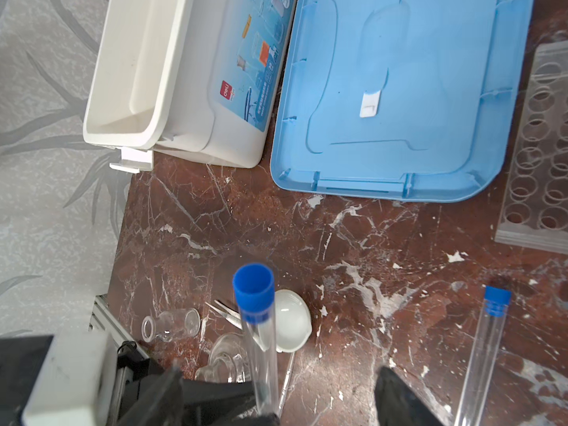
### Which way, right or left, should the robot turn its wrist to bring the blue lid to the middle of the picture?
right

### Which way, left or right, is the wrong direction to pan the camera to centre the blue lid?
left

